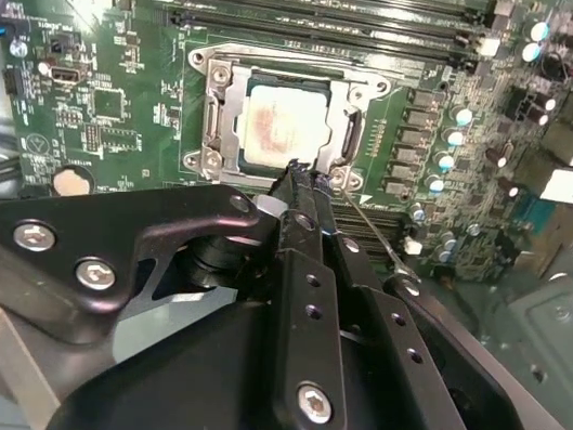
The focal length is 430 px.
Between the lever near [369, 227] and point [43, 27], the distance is two hundred four millimetres.
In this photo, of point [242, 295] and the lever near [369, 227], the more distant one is the lever near [369, 227].
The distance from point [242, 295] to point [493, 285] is two hundred thirty-eight millimetres.
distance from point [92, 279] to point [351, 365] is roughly fifty millimetres
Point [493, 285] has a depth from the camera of two hundred ninety-two millimetres.
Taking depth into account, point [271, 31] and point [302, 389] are one hundred eighty-one millimetres apart.
